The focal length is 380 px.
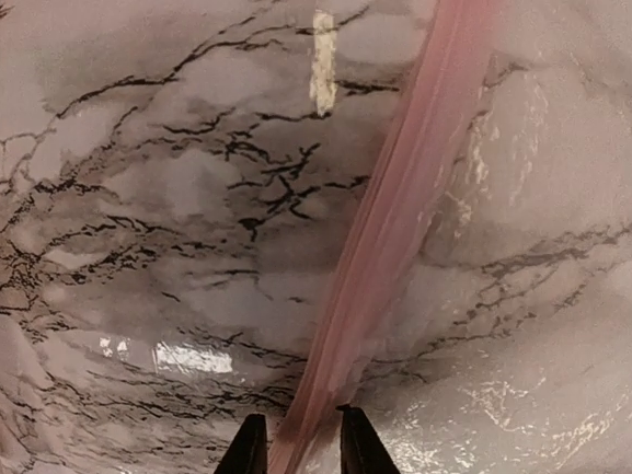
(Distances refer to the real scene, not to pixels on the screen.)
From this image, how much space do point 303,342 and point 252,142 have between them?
0.051 meters

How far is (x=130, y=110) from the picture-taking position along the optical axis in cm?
8.2

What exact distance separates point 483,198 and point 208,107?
69 millimetres

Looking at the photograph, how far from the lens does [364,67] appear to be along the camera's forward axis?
0.080 metres

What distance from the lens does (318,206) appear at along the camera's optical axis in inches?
3.42

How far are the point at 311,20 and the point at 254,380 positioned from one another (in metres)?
0.093

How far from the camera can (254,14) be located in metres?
0.077

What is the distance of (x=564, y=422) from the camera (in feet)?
0.330

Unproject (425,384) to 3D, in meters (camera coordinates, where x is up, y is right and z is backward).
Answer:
(-0.041, 0.031, -0.097)

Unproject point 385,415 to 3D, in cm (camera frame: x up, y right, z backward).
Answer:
(-5.1, 2.0, -9.9)

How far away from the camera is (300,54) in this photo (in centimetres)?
7.9

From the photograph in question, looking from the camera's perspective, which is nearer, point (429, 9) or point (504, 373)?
point (429, 9)

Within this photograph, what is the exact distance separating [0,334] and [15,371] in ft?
0.050

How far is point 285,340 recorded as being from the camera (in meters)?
0.095

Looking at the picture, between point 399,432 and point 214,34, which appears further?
point 399,432

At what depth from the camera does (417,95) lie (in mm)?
81

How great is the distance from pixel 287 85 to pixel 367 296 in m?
0.053

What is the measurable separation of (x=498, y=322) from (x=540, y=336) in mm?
16

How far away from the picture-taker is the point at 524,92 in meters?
0.080

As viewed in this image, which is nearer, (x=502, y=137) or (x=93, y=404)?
(x=502, y=137)

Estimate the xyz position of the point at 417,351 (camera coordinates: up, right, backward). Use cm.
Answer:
(-3.0, 2.7, -9.5)
